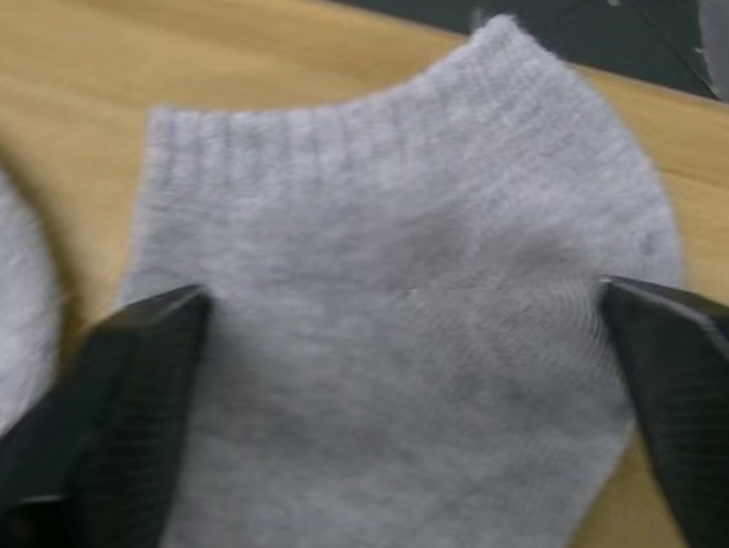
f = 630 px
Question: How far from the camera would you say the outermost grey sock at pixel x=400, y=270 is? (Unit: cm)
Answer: 10.7

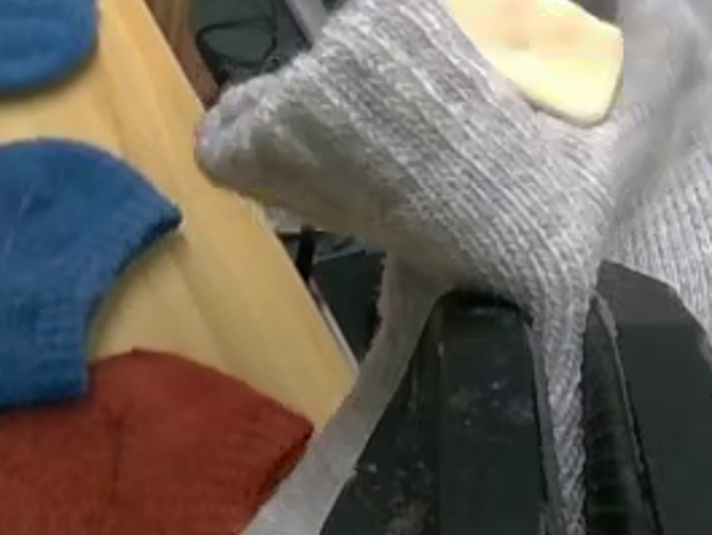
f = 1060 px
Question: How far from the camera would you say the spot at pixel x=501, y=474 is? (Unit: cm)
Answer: 6.8

